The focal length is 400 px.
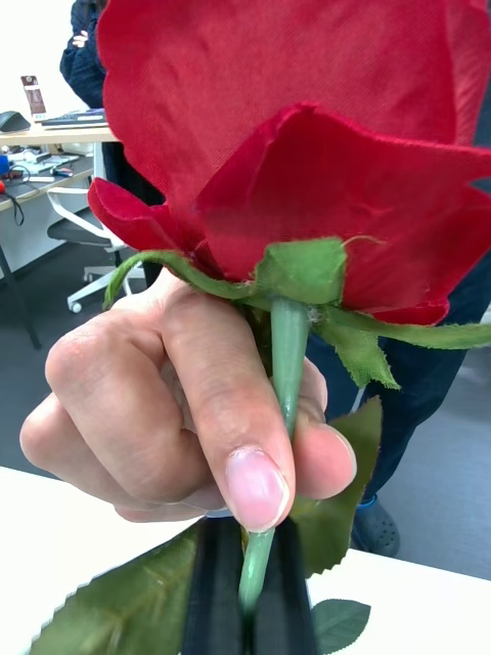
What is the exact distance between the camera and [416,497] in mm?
1261

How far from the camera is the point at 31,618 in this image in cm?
39.1

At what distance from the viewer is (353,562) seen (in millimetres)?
421

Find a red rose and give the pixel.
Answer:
(307, 154)

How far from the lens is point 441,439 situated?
56.84 inches

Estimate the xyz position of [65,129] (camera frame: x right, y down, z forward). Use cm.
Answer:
(-40.5, -46.3, 92.5)

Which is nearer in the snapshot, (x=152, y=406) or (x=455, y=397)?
(x=152, y=406)

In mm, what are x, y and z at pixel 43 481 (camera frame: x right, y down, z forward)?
(-257, 200, 521)

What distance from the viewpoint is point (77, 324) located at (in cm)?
218.0

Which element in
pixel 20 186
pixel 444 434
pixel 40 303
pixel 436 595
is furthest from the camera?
pixel 40 303

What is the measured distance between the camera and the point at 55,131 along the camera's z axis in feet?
2.974

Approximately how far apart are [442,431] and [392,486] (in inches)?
13.19

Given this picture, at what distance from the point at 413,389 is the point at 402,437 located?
180mm

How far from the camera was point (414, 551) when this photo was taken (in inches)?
44.36

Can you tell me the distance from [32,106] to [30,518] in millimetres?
1037

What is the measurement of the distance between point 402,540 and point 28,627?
1072 mm

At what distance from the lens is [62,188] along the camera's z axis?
1908 millimetres

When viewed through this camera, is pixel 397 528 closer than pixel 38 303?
Yes
